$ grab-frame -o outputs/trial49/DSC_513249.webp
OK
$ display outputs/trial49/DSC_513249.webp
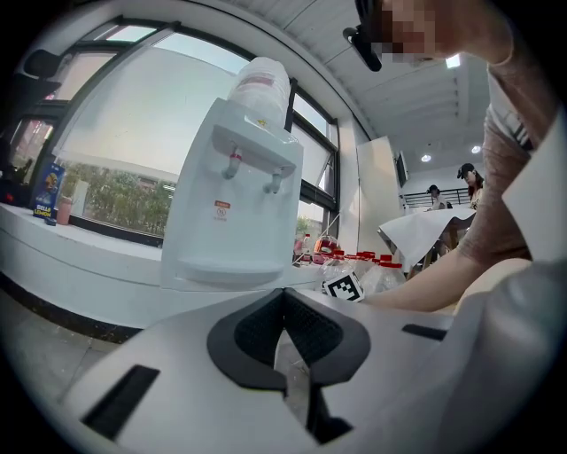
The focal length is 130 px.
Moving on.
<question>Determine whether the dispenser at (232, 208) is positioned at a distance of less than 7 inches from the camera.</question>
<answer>No</answer>
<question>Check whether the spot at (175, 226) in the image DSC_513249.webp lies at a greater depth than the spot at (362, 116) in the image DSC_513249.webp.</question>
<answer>No</answer>
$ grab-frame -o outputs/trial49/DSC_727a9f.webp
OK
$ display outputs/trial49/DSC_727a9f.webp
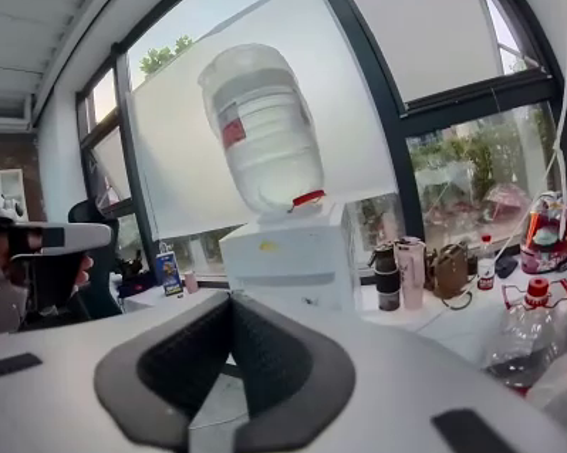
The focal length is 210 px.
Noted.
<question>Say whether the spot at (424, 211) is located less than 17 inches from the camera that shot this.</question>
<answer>No</answer>
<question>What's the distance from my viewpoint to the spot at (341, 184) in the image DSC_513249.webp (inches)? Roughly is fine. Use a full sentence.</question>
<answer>Relative to the camera, the spot at (341, 184) in the image DSC_513249.webp sits at a depth of 63 inches.</answer>
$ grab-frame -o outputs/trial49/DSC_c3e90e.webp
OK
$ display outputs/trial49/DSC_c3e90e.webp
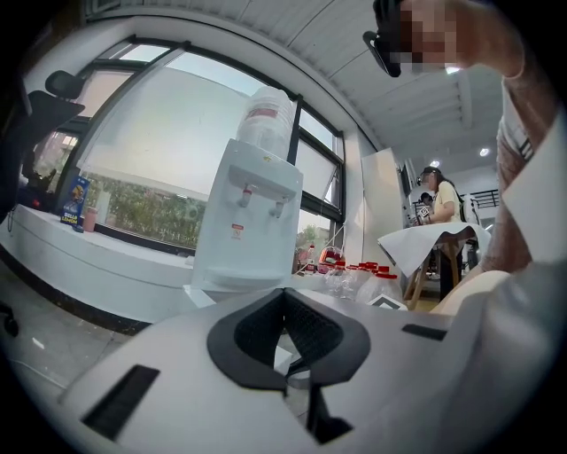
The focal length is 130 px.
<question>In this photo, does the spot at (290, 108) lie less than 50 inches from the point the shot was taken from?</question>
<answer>Yes</answer>
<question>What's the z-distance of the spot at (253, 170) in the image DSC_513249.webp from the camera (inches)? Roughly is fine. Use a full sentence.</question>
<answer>The spot at (253, 170) in the image DSC_513249.webp lies at roughly 13 inches from the camera.</answer>
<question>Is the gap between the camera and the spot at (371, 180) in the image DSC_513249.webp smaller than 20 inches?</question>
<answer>No</answer>
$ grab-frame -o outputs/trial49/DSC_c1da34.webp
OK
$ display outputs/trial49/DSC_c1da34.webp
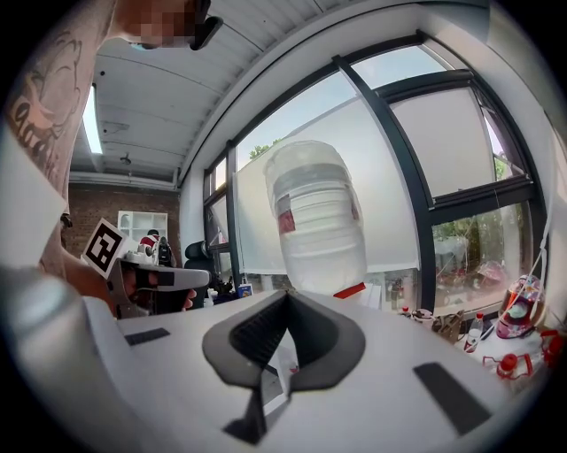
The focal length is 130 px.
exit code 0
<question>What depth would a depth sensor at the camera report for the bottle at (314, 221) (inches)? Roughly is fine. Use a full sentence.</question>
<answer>Looking through the camera, the bottle at (314, 221) is about 12 inches away.</answer>
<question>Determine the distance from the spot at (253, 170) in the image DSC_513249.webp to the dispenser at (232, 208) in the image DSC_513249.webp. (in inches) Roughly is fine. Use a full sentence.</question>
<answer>The real-world distance between the spot at (253, 170) in the image DSC_513249.webp and the dispenser at (232, 208) in the image DSC_513249.webp is approximately 4 inches.</answer>
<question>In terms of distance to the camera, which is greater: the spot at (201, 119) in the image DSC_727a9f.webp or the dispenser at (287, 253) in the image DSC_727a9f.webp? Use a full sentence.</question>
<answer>Between the dispenser at (287, 253) in the image DSC_727a9f.webp and the spot at (201, 119) in the image DSC_727a9f.webp, the one that lies farther from the camera is the spot at (201, 119) in the image DSC_727a9f.webp.</answer>
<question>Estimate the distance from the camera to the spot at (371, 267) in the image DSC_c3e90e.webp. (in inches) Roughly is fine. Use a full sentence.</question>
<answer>As far as I can tell, the spot at (371, 267) in the image DSC_c3e90e.webp is 35 inches from the camera.</answer>
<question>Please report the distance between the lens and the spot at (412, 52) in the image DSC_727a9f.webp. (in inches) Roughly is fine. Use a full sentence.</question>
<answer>Measured from the camera, the spot at (412, 52) in the image DSC_727a9f.webp is 29 inches away.</answer>
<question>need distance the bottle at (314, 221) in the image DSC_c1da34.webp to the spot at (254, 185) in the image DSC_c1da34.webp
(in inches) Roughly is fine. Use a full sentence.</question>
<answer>From the bottle at (314, 221) in the image DSC_c1da34.webp to the spot at (254, 185) in the image DSC_c1da34.webp it is 48 inches.</answer>
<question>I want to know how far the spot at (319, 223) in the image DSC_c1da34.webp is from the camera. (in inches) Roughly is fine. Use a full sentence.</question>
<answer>The estimated depth of the spot at (319, 223) in the image DSC_c1da34.webp from the camera is 12 inches.</answer>
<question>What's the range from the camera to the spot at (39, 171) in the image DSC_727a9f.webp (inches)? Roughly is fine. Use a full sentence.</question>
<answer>The spot at (39, 171) in the image DSC_727a9f.webp has a depth from the camera of 63 inches.</answer>
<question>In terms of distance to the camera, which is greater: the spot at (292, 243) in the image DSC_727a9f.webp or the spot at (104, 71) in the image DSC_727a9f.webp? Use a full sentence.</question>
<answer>Comparing the spot at (104, 71) in the image DSC_727a9f.webp and the spot at (292, 243) in the image DSC_727a9f.webp, the more distant object is the spot at (104, 71) in the image DSC_727a9f.webp.</answer>
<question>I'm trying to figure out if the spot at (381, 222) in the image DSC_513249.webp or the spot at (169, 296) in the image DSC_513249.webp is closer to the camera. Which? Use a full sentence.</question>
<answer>Between the spot at (381, 222) in the image DSC_513249.webp and the spot at (169, 296) in the image DSC_513249.webp, the lens is nearest to the spot at (169, 296) in the image DSC_513249.webp.</answer>
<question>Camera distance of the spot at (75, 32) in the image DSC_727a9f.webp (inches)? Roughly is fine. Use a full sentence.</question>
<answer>The image puts the spot at (75, 32) in the image DSC_727a9f.webp at a depth of 30 inches.</answer>
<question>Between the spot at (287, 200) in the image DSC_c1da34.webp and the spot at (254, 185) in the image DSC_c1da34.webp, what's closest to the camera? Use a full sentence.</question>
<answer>Of the spot at (287, 200) in the image DSC_c1da34.webp and the spot at (254, 185) in the image DSC_c1da34.webp, the camera is closer to the spot at (287, 200) in the image DSC_c1da34.webp.</answer>
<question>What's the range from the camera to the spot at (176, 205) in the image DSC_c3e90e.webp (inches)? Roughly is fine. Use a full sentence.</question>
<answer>The camera sees the spot at (176, 205) in the image DSC_c3e90e.webp at a depth of 29 inches.</answer>
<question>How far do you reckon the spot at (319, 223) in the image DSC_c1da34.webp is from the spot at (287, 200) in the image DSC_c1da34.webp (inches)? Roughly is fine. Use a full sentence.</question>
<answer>A string stretched from the spot at (319, 223) in the image DSC_c1da34.webp to the spot at (287, 200) in the image DSC_c1da34.webp would measure 4 inches.</answer>
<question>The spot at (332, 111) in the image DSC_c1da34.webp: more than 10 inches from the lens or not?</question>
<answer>Yes</answer>
